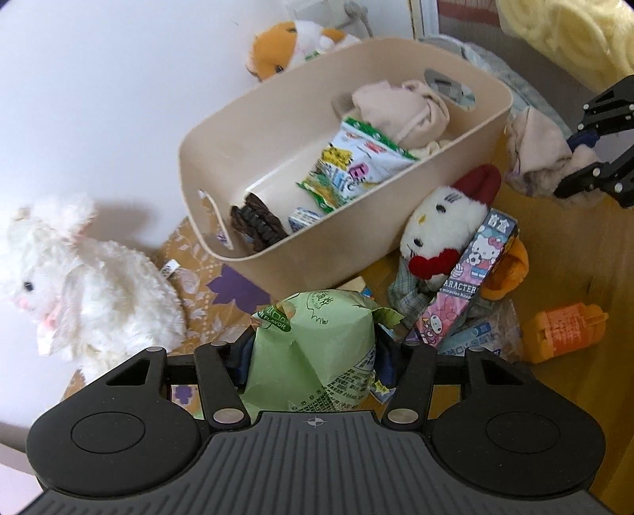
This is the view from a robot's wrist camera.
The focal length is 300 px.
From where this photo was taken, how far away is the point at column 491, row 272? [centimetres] 17.8 centimetres
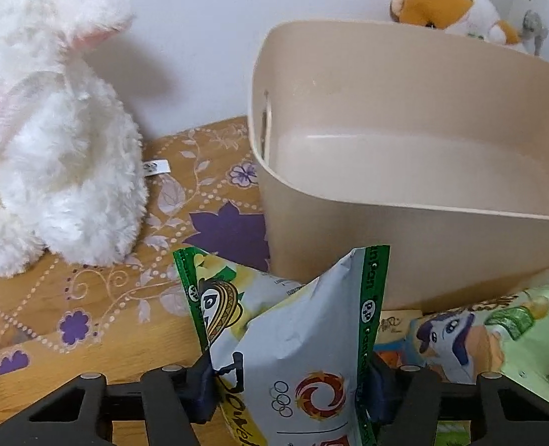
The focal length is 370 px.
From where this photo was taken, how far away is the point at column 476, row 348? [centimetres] 11.9 centimetres
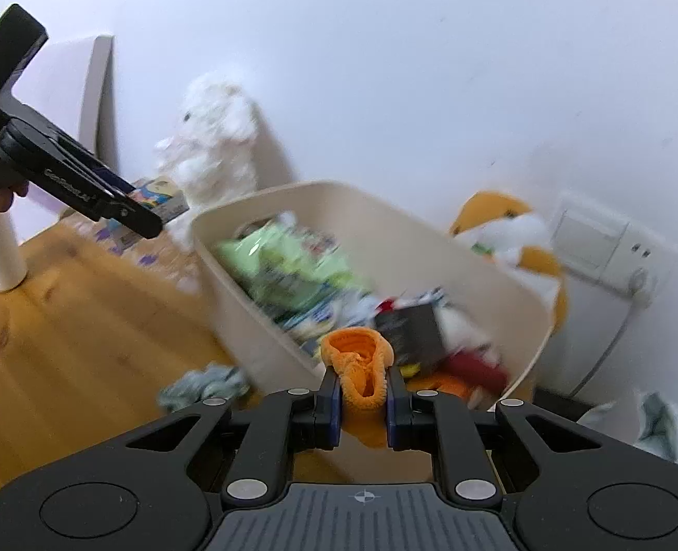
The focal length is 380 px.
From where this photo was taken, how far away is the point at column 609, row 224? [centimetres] 36.0 centimetres
